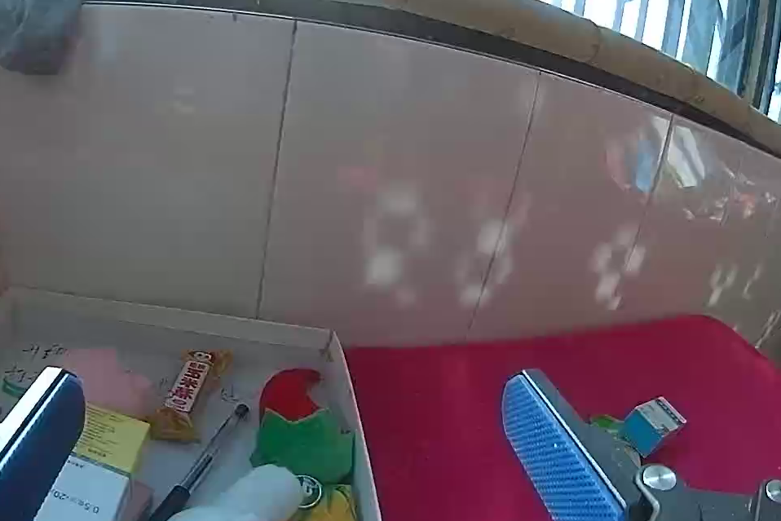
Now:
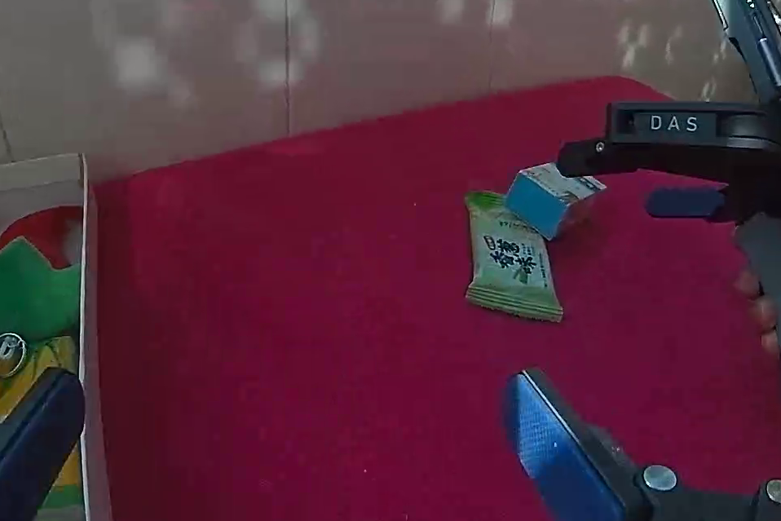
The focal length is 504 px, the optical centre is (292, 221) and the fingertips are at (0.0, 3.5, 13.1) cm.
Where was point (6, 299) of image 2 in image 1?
[304, 449]
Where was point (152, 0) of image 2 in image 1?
[411, 220]
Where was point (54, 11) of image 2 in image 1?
[337, 209]
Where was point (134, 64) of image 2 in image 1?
[381, 268]
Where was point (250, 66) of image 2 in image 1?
[459, 286]
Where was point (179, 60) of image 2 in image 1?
[414, 271]
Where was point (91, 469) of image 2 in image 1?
out of view
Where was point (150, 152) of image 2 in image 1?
[362, 335]
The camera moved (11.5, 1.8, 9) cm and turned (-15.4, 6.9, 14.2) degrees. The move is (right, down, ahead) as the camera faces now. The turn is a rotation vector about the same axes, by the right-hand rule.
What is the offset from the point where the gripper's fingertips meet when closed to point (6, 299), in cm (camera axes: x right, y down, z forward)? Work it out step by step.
Same point in image 1: (304, 449)
Lens distortion: too large to triangulate
Depth by eye ≈ 18.2 cm
Right of the camera ≈ -11.8 cm
Down from the camera ≈ 3.2 cm
Offset = (right, down, depth) − fingertips = (-11.8, 3.2, 18.2) − (0.0, 3.5, 13.1) = (-11.8, -0.3, 5.1) cm
Would closing now pinch that exact spot? no
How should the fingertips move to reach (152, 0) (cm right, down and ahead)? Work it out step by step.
Same point in image 1: (411, 220)
Lens distortion: too large to triangulate
Depth by eye ≈ 27.8 cm
Right of the camera ≈ -8.5 cm
Down from the camera ≈ -13.5 cm
Offset = (right, down, depth) − fingertips = (-8.5, -13.5, 27.8) − (0.0, 3.5, 13.1) = (-8.5, -17.0, 14.7) cm
Would closing now pinch that exact spot? no
